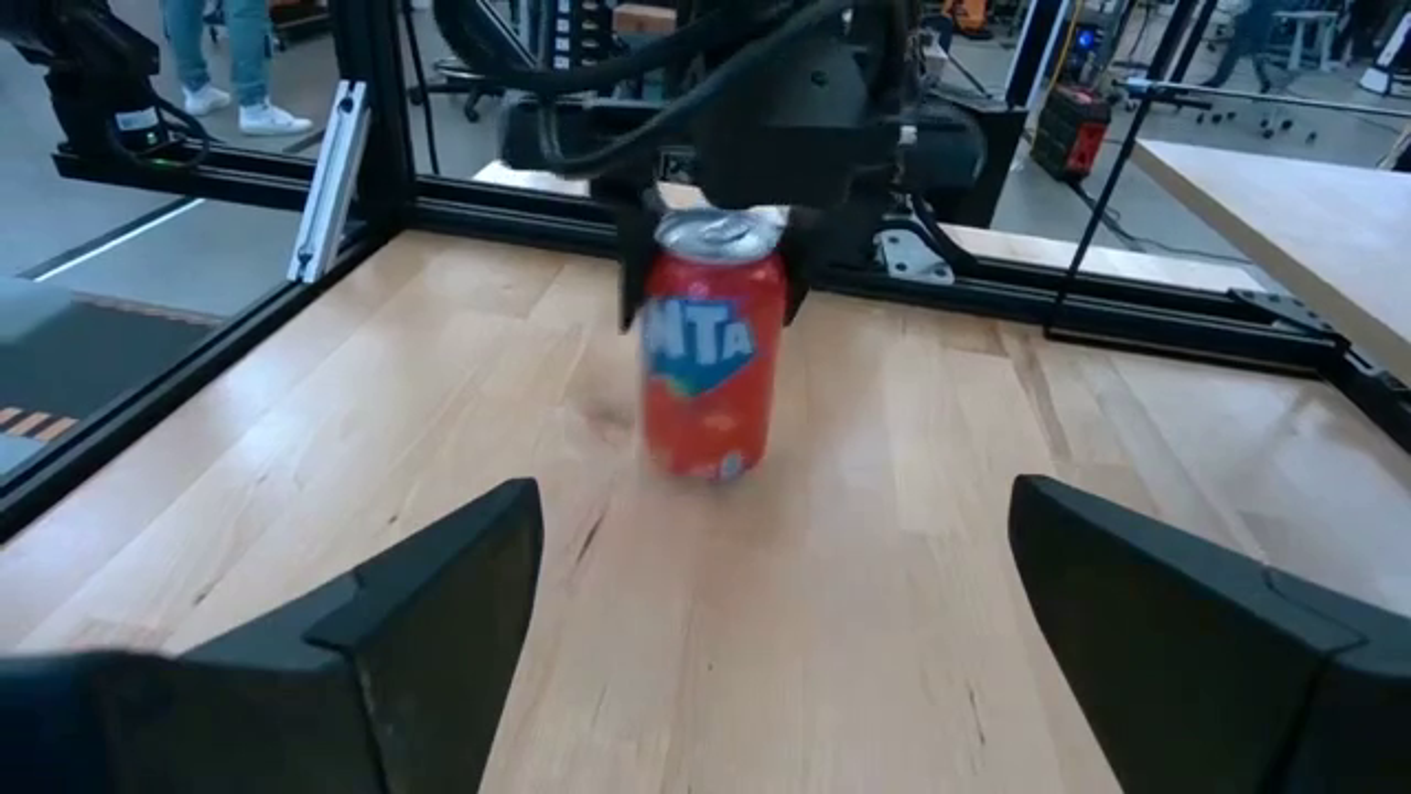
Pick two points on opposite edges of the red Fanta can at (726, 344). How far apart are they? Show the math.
Physical span ~ 6.0 cm
Endpoints: (641, 333), (777, 352)
Span in pixels = sqrt((777 - 641)**2 + (352 - 333)**2) = 137 px
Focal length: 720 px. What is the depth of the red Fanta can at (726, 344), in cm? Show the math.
Depth = focal length * physical span / span in pixels = 720 * 6.0 / 137 = 31.5 cm
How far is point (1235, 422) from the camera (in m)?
0.454
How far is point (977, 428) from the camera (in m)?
0.419
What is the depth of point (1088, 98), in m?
3.495
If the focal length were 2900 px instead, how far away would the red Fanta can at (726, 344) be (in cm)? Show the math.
Depth = focal length * physical span / span in pixels = 2900 * 6.0 / 137 = 127.0 cm
